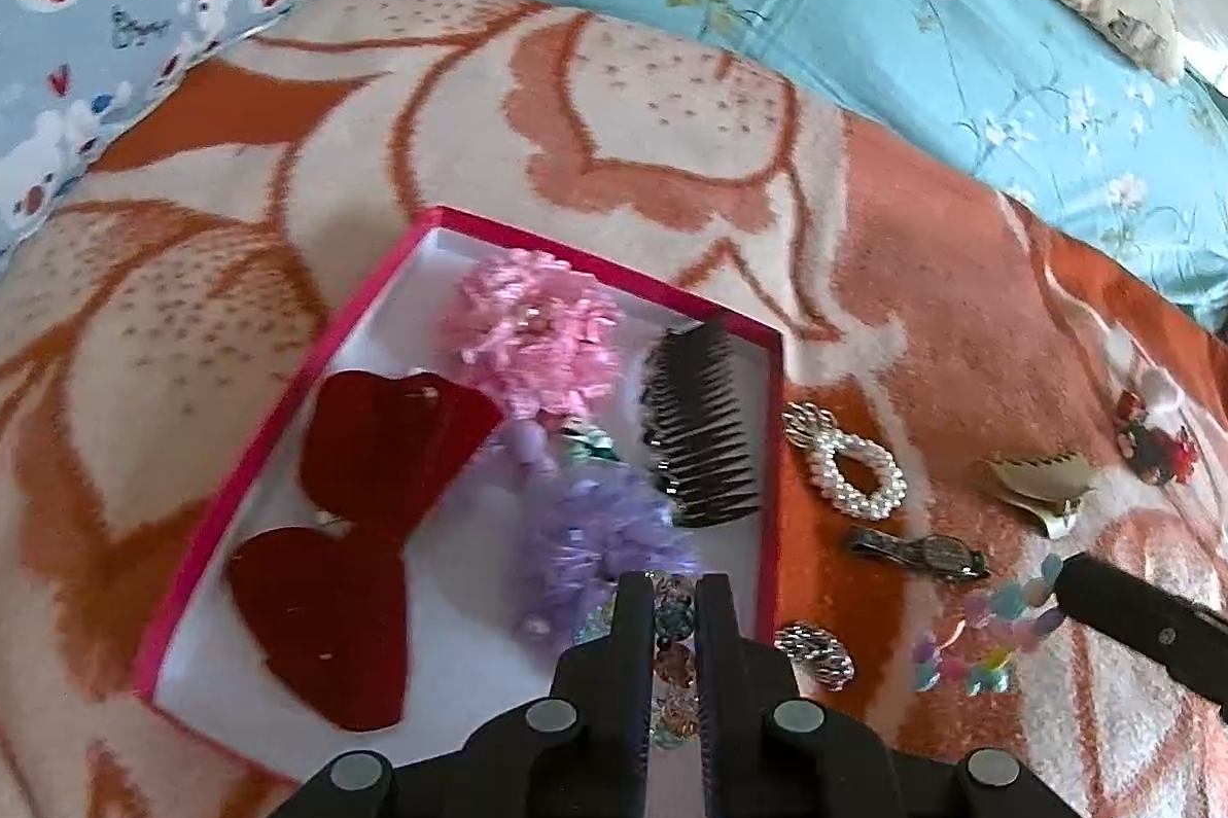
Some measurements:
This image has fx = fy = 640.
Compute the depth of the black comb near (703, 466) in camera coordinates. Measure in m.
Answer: 0.288 m
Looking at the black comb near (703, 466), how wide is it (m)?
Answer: 0.046 m
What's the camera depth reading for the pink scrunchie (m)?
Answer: 0.283 m
